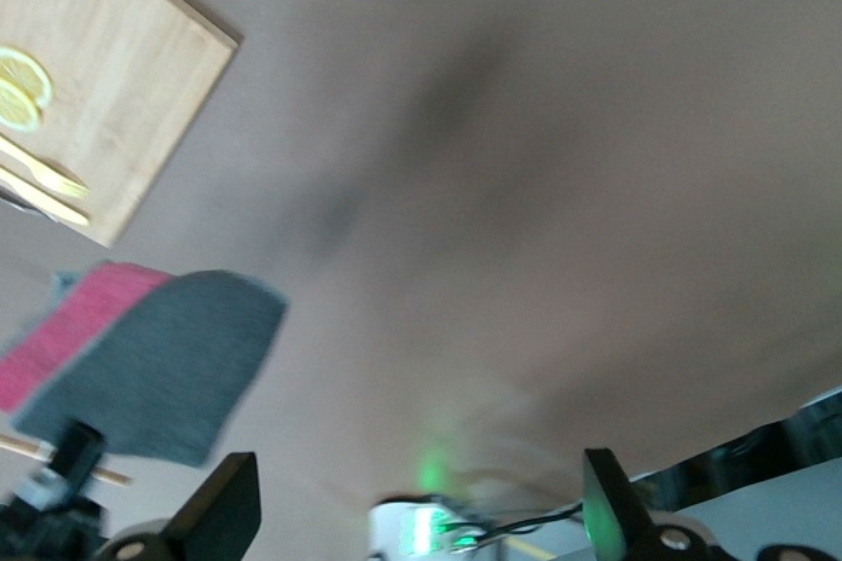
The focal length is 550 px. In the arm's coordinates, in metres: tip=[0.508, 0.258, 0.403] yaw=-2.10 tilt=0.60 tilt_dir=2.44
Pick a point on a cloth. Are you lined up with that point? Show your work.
Cloth: pixel (160, 385)
Going straight down, the gripper lands at: (492, 20)
Gap right in the picture ≈ -0.208 m
Gap up in the picture ≈ -0.156 m
Picture right, in the arm's axes = (cos(yaw), sin(yaw)) = (cos(-2.10), sin(-2.10)) = (-0.505, -0.863)
Picture up, in the arm's axes = (-sin(yaw), cos(yaw)) = (0.863, -0.505)
Move = gap right × picture right + gap up × picture up = -0.208 × (-0.505, -0.863) + (-0.156) × (0.863, -0.505) = (-0.030, 0.258) m
Target = tip + move = (0.508, 0.258) + (-0.030, 0.258) = (0.478, 0.516) m
Distance to move = √((-0.030)² + 0.258²) = 0.260 m
Lined up (within 0.02 m)? 0.260 ≥ 0.02, so no
